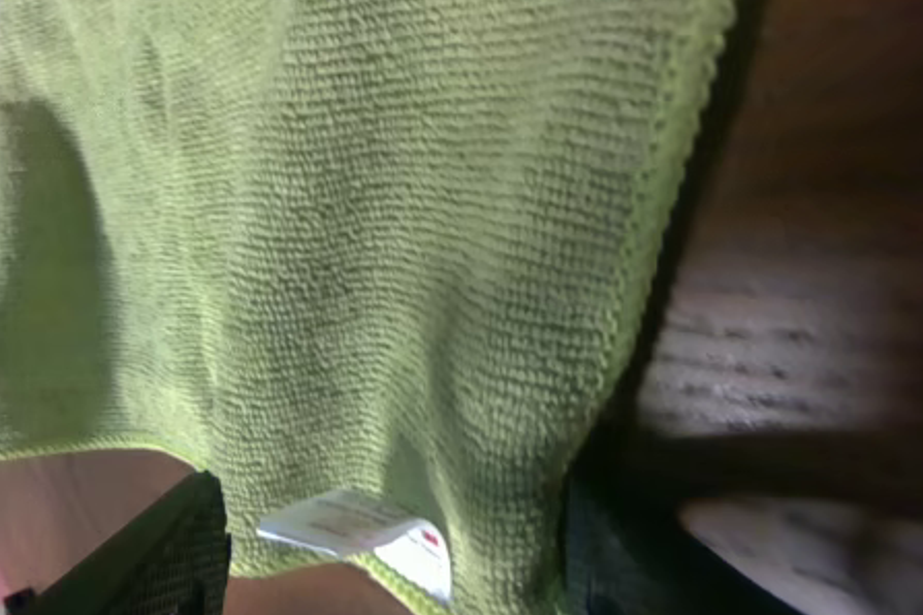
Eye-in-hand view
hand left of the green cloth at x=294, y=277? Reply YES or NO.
NO

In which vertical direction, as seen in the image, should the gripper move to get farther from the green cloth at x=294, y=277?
down

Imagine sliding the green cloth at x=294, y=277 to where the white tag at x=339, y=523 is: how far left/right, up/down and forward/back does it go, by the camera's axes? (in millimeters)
8 millimetres to the right; 44 millimetres down; 3 millimetres forward

